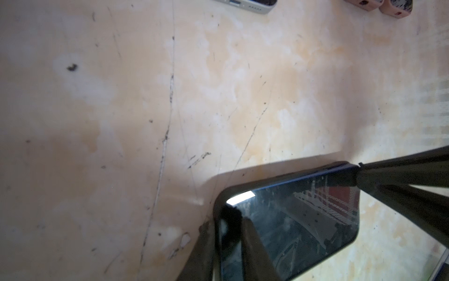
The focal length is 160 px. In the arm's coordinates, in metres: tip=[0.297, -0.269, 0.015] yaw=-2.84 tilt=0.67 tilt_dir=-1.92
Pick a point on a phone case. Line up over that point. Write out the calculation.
Phone case: at (219, 202)
Spot straight below the gripper: (226, 230)
Gap right in the image ≈ -0.003 m
Gap up in the image ≈ 0.016 m
Image right, in the arm's axes = (cos(yaw), sin(yaw)) = (cos(-2.84), sin(-2.84)) = (-0.955, -0.297)
Image up, in the arm's axes = (-sin(yaw), cos(yaw)) = (0.297, -0.955)
Move = gap right × image right + gap up × image up = -0.003 × (-0.955, -0.297) + 0.016 × (0.297, -0.955) = (0.008, -0.014) m
Goal = tip + move = (0.297, -0.269) + (0.008, -0.014) = (0.305, -0.283) m
Length of the move = √(0.008² + (-0.014)²) = 0.016 m
Lined up before the move (within 0.02 m)? 0.016 < 0.02, so yes
